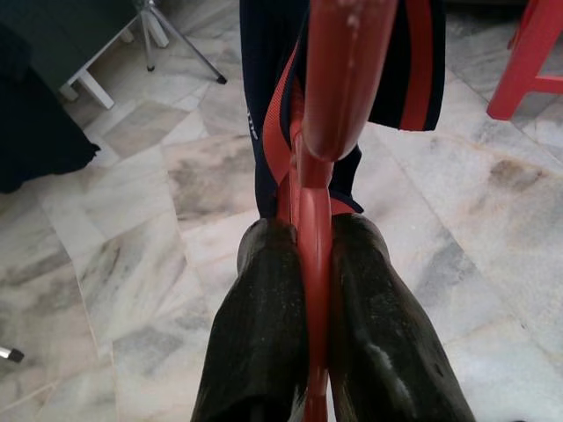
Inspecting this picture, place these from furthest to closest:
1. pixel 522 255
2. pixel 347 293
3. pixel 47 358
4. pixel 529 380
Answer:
pixel 47 358 > pixel 522 255 > pixel 529 380 > pixel 347 293

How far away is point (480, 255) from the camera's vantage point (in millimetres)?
832

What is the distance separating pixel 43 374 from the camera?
916 mm

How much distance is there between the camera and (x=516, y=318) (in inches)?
29.33

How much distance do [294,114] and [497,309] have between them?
0.836 m

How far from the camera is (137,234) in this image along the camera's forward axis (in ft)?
3.537

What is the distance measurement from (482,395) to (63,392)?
3.138 feet

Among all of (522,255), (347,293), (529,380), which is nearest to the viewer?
(347,293)

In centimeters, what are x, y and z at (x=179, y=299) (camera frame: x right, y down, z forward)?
(-28.3, 23.4, 93.3)

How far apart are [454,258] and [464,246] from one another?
0.135 feet

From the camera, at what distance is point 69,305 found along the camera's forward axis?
100.3 centimetres

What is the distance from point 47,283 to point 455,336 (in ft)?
3.691

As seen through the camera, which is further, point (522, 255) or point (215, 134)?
point (215, 134)

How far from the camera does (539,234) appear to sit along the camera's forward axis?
826 millimetres

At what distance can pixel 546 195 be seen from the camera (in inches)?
34.03

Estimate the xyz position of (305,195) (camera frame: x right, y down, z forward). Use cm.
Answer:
(0.4, -0.3, 8.1)

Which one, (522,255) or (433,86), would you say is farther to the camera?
(522,255)

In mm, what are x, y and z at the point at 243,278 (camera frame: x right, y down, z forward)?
(-8, 13, 66)

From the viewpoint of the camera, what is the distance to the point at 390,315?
58mm

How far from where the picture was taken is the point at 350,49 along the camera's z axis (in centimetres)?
6.1

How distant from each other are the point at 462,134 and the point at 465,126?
36 millimetres

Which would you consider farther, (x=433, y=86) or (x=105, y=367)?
(x=105, y=367)

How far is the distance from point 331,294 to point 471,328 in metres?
0.825
